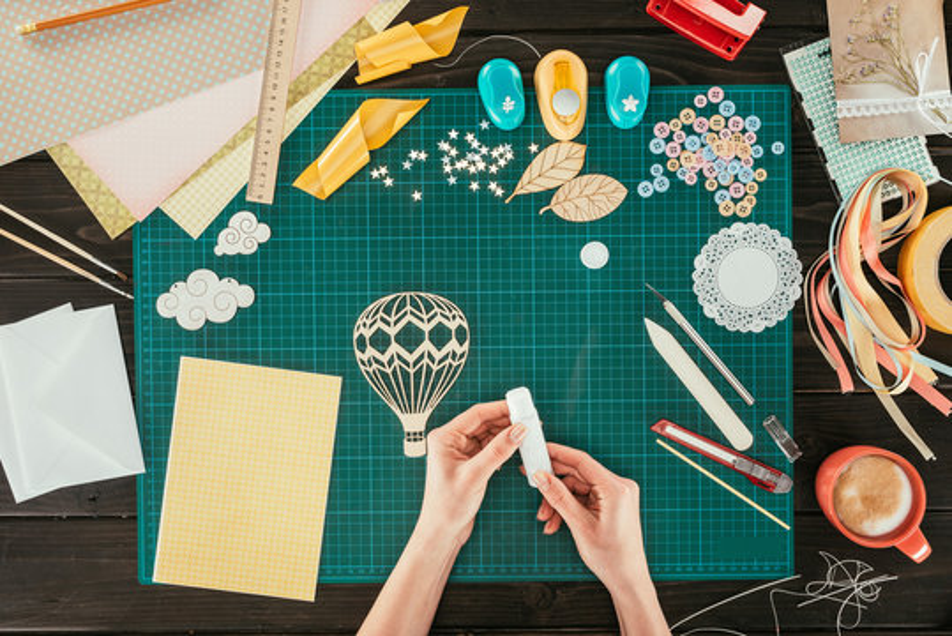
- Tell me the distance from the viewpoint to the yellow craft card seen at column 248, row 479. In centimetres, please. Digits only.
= 68.0
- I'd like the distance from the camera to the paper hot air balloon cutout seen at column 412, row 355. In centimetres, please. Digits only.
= 68.2
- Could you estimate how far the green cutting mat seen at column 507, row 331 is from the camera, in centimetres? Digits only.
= 68.4
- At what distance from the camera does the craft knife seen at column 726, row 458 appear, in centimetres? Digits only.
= 67.9
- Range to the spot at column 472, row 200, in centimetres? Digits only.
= 68.1
